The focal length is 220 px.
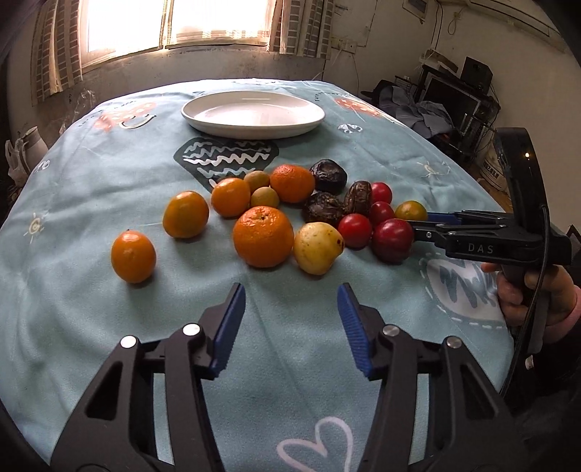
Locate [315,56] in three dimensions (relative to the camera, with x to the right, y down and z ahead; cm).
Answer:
(13.1, -90.3, 89.3)

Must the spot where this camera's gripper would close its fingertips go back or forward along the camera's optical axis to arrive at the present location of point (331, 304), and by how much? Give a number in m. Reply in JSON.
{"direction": "forward", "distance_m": 0.026}

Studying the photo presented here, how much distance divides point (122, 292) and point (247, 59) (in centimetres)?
124.4

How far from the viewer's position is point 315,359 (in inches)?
4.89

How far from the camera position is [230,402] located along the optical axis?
97mm

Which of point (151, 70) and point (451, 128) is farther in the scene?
point (451, 128)

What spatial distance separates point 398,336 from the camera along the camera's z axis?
0.225ft

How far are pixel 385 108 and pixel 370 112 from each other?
2.465 ft

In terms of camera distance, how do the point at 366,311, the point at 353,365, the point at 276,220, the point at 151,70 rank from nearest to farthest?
the point at 366,311 → the point at 353,365 → the point at 276,220 → the point at 151,70

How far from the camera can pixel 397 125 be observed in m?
0.51

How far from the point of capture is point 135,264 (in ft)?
0.42

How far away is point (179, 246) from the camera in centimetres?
16.9

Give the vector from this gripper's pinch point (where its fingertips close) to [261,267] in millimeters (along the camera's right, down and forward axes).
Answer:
(-22, -6, 39)

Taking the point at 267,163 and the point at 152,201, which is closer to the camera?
the point at 152,201

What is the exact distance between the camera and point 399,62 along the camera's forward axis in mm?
1118

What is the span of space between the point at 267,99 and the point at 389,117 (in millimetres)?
385

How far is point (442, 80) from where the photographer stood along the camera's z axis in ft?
3.36

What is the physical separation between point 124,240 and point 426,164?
0.44 metres

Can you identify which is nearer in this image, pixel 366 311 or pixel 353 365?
pixel 366 311

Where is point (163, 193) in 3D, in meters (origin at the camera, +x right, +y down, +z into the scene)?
(-0.133, -0.038, 0.206)

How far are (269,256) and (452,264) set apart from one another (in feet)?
0.63

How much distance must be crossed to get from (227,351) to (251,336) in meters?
0.06

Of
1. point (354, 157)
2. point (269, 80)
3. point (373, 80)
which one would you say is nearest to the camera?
point (354, 157)

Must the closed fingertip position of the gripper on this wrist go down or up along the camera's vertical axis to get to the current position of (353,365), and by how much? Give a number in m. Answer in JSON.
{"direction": "down", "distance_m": 0.053}

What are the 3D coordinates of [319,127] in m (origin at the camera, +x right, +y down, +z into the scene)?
(0.052, -0.185, 0.373)

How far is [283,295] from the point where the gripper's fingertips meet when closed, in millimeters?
29

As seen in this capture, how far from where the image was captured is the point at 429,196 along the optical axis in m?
0.27
